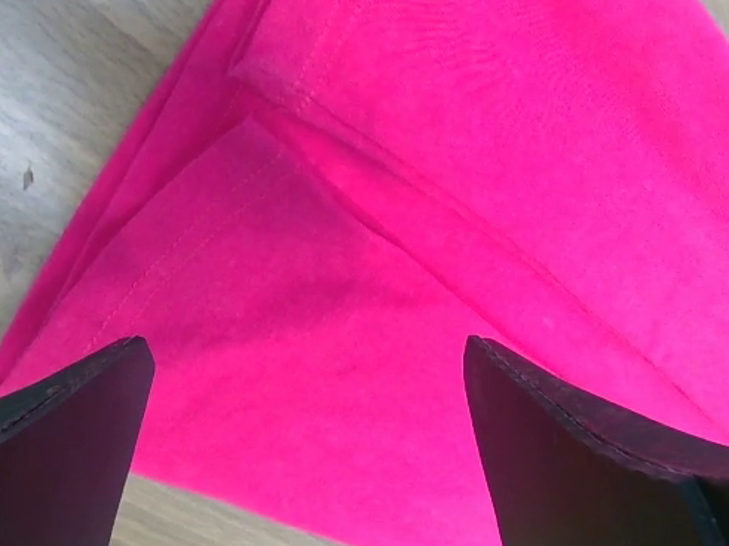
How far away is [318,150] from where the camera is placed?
0.17 metres

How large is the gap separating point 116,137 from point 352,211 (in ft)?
0.24

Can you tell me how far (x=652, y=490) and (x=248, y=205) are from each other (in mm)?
133

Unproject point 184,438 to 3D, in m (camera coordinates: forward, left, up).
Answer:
(0.201, 0.064, -0.059)

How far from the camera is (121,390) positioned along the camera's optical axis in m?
0.13

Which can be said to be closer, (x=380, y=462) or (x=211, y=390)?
(x=211, y=390)

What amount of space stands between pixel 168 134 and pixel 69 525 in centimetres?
10.2

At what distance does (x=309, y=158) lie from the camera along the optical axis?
0.17 m

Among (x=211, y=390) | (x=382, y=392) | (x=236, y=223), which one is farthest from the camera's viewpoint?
(x=382, y=392)

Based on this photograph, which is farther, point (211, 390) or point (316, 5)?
point (211, 390)

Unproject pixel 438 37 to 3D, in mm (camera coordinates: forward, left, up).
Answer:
(168, -21, 67)

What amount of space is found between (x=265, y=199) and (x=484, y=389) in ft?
0.28

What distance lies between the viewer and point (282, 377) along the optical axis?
20.2 cm

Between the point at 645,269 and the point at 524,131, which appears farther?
the point at 645,269

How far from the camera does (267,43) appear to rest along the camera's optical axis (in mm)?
156

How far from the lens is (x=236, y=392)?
19.9 centimetres

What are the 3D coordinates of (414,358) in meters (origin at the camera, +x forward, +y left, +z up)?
(0.214, -0.018, -0.031)

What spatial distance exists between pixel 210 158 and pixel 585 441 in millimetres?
124

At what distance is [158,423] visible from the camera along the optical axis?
0.640 ft

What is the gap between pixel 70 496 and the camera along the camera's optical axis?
10.2 cm

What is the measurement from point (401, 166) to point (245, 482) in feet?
0.43

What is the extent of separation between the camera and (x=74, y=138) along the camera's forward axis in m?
0.15

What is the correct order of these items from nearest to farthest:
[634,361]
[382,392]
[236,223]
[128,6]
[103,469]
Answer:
[103,469] → [128,6] → [236,223] → [382,392] → [634,361]
